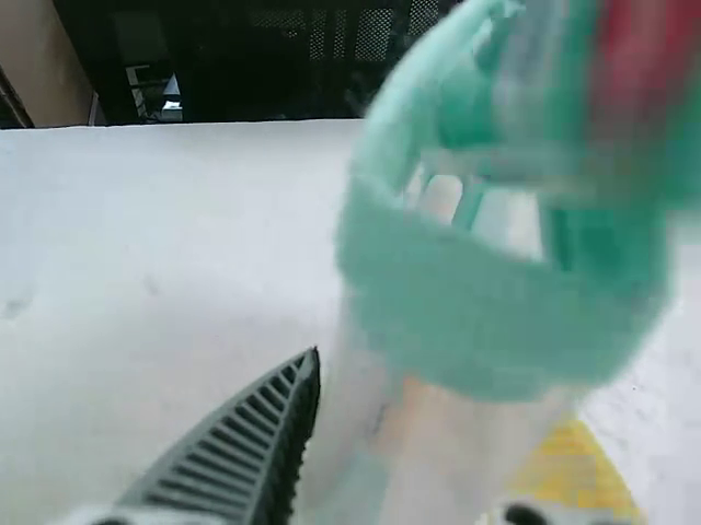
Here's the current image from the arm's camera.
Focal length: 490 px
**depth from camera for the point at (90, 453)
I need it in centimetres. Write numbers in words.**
Twenty-four centimetres

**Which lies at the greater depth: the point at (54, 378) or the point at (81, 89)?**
The point at (81, 89)

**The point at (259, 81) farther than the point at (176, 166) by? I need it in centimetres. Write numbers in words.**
Twenty centimetres

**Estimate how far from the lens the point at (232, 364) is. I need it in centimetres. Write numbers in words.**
Twenty-eight centimetres

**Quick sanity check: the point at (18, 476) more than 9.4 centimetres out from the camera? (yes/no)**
Yes

